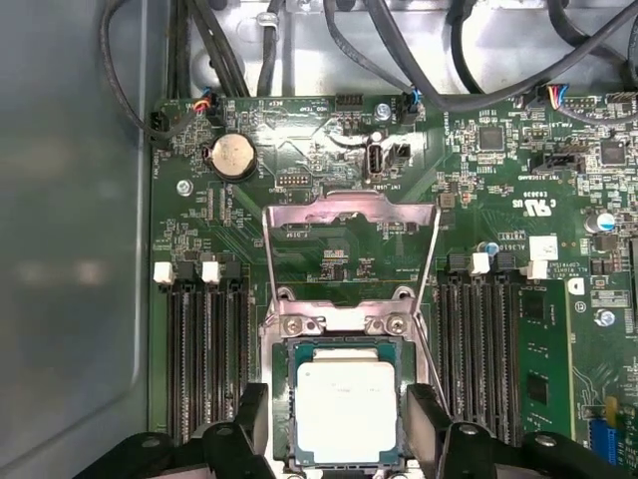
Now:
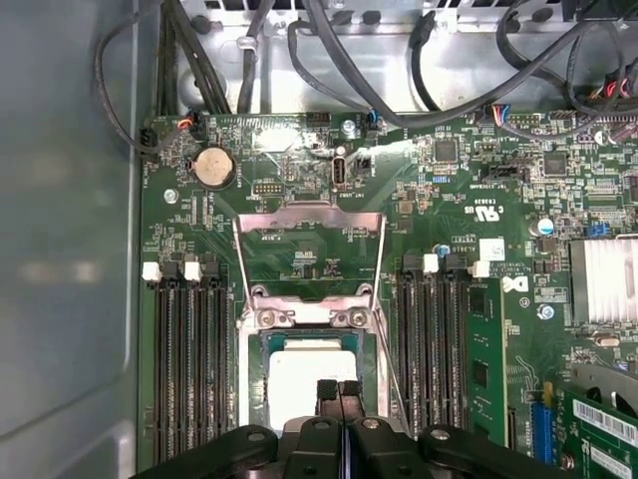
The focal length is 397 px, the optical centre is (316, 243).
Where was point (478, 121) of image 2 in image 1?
[528, 104]
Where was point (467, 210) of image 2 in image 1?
[515, 203]
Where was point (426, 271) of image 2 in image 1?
[474, 272]
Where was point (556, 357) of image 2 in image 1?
[617, 369]
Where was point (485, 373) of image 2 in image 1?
[545, 388]
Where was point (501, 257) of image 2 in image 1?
[554, 257]
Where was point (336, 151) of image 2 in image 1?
[371, 137]
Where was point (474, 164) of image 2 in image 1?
[522, 152]
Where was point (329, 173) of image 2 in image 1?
[362, 162]
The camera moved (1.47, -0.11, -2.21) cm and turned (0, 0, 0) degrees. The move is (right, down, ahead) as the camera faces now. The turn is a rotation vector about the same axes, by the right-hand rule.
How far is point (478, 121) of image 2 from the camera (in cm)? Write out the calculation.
Match in image 1: (528, 104)
Lens distortion: small
With the camera's turn undone = (528, 104) rotated by (0, 0, 0) degrees = (528, 104)
Shift in x = 528 - 478 = 50 px
Pixels from centre = 528 - 316 = 212 px
Depth = (focal length * move right - pixels from centre * move ahead) / shift = (397 * 1.47 - 212 * (-2.21)) / 50 = (583.59 - (-468.52)) / 50 = 1052.11 / 50 = 21.0 cm
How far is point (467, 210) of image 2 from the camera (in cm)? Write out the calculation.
Match in image 1: (515, 203)
Lens distortion: small
With the camera's turn undone = (515, 203) rotated by (0, 0, 0) degrees = (515, 203)
Shift in x = 515 - 467 = 48 px
Pixels from centre = 515 - 316 = 199 px
Depth = (focal length * move right - pixels from centre * move ahead) / shift = (397 * 1.47 - 199 * (-2.21)) / 48 = (583.59 - (-439.79)) / 48 = 1023.38 / 48 = 21.3 cm
